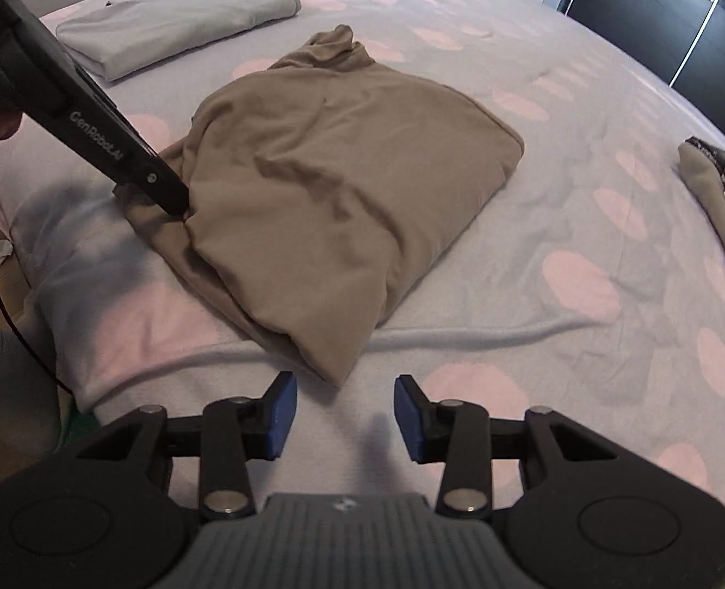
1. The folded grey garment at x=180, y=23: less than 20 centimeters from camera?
No
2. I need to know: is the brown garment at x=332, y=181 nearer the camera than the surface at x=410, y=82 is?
Yes
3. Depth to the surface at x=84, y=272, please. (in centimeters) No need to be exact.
Roughly 20 centimeters
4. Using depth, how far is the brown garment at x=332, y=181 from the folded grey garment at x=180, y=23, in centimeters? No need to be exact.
Roughly 30 centimeters
